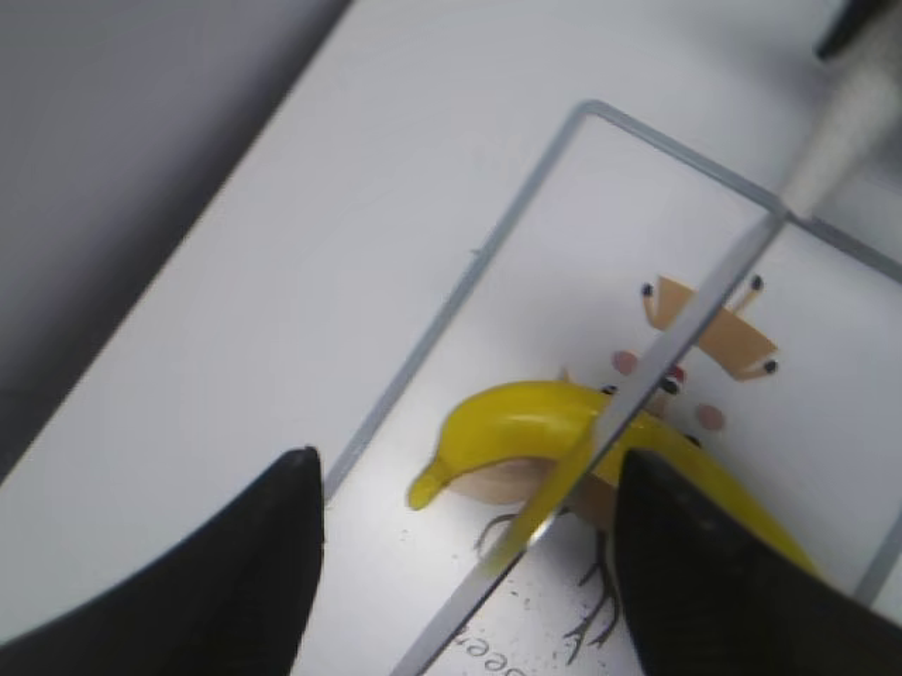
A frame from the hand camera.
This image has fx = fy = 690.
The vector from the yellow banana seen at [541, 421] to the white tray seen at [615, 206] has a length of 117 mm.
